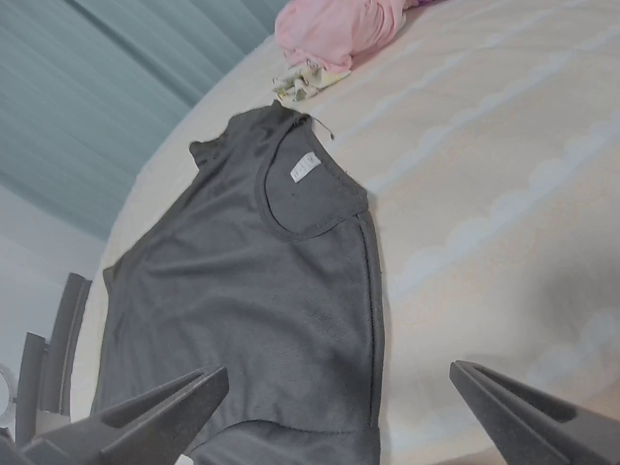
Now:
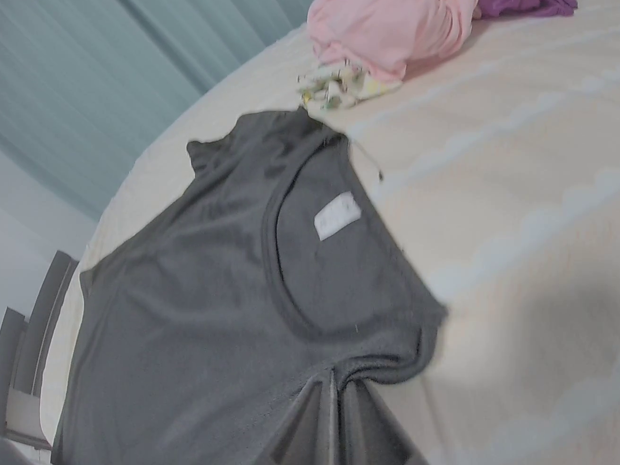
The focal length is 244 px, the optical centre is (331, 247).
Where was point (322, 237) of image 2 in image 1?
[296, 181]
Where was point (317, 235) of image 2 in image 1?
[293, 181]
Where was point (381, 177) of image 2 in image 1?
[332, 137]
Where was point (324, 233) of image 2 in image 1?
[297, 178]
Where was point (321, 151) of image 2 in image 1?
[293, 129]
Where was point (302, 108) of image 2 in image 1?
[277, 101]
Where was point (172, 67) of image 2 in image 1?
[160, 85]
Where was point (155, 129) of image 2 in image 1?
[150, 146]
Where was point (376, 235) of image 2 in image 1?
[330, 170]
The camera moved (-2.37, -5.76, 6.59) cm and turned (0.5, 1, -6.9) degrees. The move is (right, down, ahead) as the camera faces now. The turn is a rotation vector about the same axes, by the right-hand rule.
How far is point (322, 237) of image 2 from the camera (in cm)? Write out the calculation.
In image 1: (296, 181)
Lens distortion: small
Corrected for the turn = (296, 181) rotated by (-0.5, -1, 6.9) degrees = (300, 179)
Parallax in y = 179 − 237 = -58 px
Pixels from centre = 179 − 247 = -68 px
Depth = (focal length × move down − pixels from centre × move ahead) / parallax = (244 × (-5.76) − (-68) × 6.59) / (-58) = (-1405.44 − (-448.12)) / (-58) = -957.32 / (-58) = 16.5 cm
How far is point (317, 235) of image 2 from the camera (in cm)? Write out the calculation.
In image 1: (293, 181)
Lens distortion: small
Corrected for the turn = (293, 181) rotated by (-0.5, -1, 6.9) degrees = (297, 179)
Parallax in y = 179 − 235 = -56 px
Pixels from centre = 179 − 247 = -68 px
Depth = (focal length × move down − pixels from centre × move ahead) / parallax = (244 × (-5.76) − (-68) × 6.59) / (-56) = (-1405.44 − (-448.12)) / (-56) = -957.32 / (-56) = 17.1 cm
